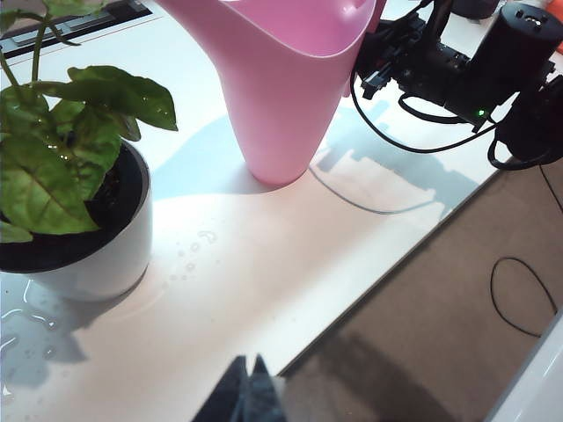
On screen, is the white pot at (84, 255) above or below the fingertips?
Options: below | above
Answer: above
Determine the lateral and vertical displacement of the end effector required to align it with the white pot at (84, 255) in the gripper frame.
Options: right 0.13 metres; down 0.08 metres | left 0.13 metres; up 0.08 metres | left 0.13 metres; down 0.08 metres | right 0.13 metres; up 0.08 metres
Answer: left 0.13 metres; down 0.08 metres
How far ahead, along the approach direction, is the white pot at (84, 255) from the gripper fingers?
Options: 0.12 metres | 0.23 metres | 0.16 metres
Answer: 0.16 metres
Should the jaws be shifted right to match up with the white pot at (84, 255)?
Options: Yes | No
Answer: No
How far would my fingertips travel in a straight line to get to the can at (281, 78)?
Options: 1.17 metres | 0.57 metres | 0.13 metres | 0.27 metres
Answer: 0.27 metres
